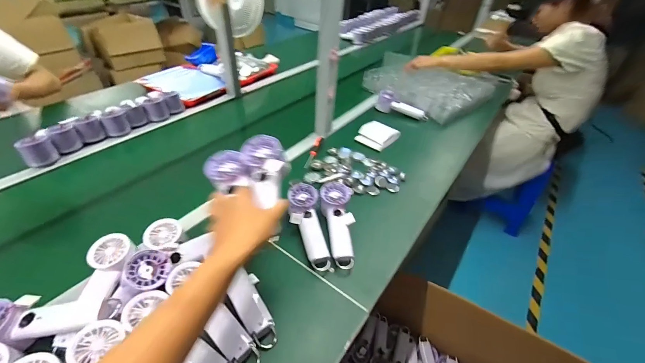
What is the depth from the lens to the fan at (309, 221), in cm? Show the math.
Edge pixels: (300, 181), (317, 271)
Actual size across the line of sight: about 19.3 cm
Size in pixels = sqrt((317 - 300)^2 + (271 - 181)^2) = 92 px
Focal length: about 280 px
Depth = focal length * actual size / size in pixels = 280 * 19.3 / 92 = 58.7 cm
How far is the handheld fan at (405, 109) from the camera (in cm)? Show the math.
Edge pixels: (376, 101), (428, 118)
Actual size across the line of sight: about 20.3 cm
Size in pixels = sqrt((428 - 376)^2 + (118 - 101)^2) = 55 px
Depth = focal length * actual size / size in pixels = 280 * 20.3 / 55 = 103.3 cm
